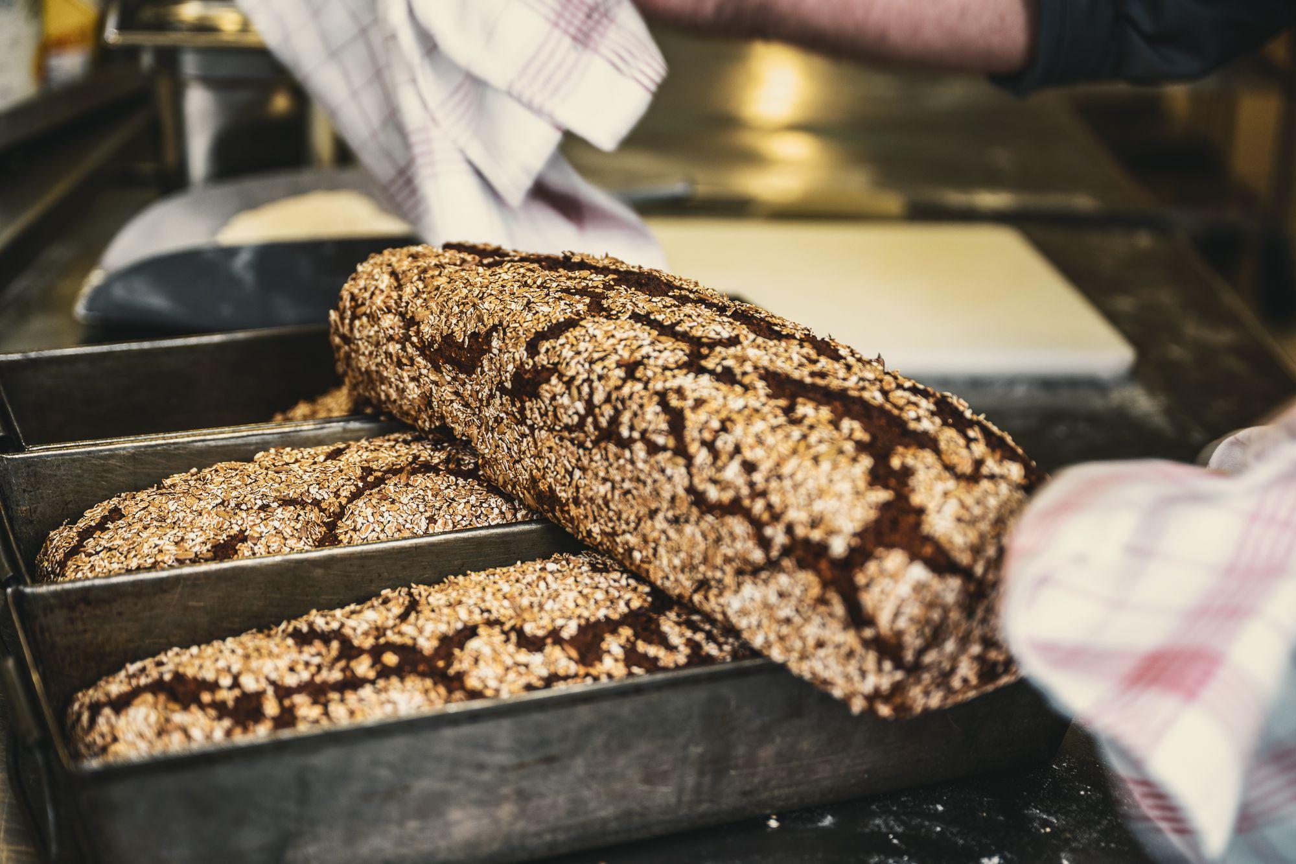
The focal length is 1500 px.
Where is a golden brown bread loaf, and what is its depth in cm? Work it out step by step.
Position in the image: (710, 457)
Opposite edges: (358, 275), (1011, 664)
Size in the image = sqrt((1011 - 358)^2 + (664 - 275)^2) = 760 px
Physical size ≈ 29.0 cm
Depth = focal length * physical size / size in the image = 1500 * 29.0 / 760 = 57.2 cm
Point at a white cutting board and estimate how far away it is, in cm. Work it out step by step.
Position in the image: (908, 292)
Opposite edges: (652, 230), (1130, 347)
Size in the image = sqrt((1130 - 652)^2 + (347 - 230)^2) = 492 px
Physical size ≈ 29.8 cm
Depth = focal length * physical size / size in the image = 1500 * 29.8 / 492 = 90.9 cm
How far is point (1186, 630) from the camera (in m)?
0.521
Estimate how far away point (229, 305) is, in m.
0.765
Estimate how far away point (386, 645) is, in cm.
56.4
